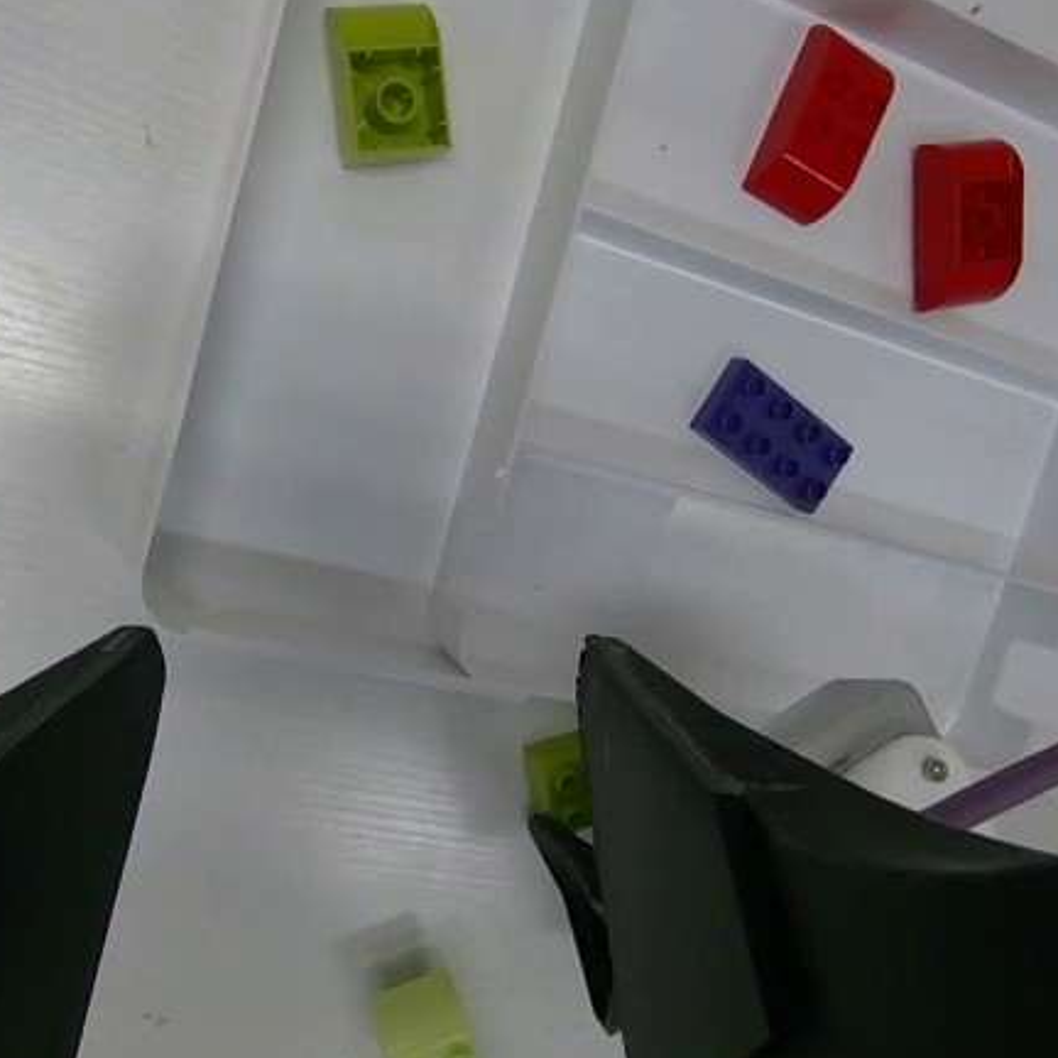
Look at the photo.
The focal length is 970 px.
To push the purple brick at column 753, row 420 closer to the yellow-green lego at column 388, row 72, which way in the camera image should the gripper shove it, right or left?
=> left
Picture a shutter sliding down over the image from the top. Which gets covered first: the purple brick at column 753, row 420 or the yellow-green lego at column 388, row 72?
=> the yellow-green lego
Does the purple brick at column 753, row 420 sit sideways between the yellow-green lego at column 388, row 72 and the image's right edge?
=> yes
